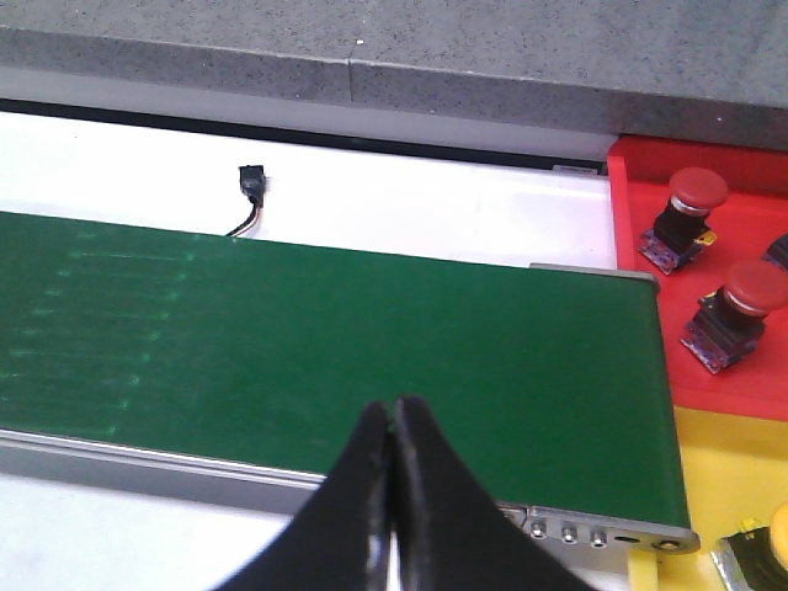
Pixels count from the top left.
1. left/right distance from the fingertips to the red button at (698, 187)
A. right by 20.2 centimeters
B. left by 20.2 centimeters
A
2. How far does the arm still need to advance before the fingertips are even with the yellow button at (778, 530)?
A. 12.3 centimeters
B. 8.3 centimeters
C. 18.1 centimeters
A
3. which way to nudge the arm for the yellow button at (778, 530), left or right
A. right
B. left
A
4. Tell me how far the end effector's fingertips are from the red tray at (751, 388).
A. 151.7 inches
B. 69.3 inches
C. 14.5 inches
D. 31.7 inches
C
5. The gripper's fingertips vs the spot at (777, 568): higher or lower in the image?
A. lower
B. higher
B
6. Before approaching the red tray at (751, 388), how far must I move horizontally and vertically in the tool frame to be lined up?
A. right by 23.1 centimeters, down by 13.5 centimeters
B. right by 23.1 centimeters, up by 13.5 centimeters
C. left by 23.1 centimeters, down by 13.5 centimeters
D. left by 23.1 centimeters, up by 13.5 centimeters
A
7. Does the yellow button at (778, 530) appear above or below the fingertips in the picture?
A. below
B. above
A
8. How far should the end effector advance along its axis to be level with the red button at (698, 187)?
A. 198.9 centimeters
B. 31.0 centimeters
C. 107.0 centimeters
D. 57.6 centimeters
B
